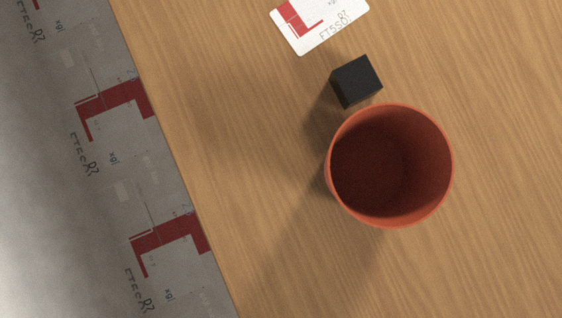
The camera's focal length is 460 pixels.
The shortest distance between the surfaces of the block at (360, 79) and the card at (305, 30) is 0.034 m.
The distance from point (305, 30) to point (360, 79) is 0.082 m.
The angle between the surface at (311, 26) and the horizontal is 0 degrees.
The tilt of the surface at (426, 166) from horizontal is 86 degrees.
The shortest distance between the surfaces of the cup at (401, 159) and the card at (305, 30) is 0.088 m.
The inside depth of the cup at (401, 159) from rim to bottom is 0.106 m.
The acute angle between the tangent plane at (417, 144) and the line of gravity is 4 degrees.
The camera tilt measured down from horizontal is 87 degrees.
